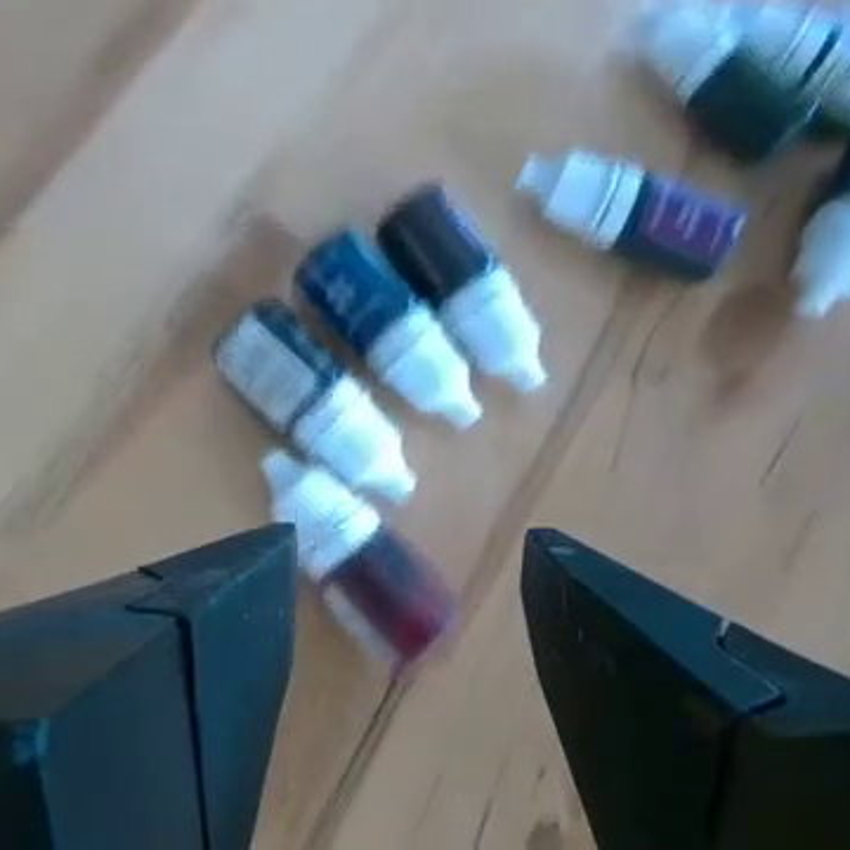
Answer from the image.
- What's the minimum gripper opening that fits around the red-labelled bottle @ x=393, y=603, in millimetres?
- 18 millimetres
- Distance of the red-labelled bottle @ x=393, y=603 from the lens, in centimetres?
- 14.8 centimetres
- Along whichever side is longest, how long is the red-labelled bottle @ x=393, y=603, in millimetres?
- 48 millimetres
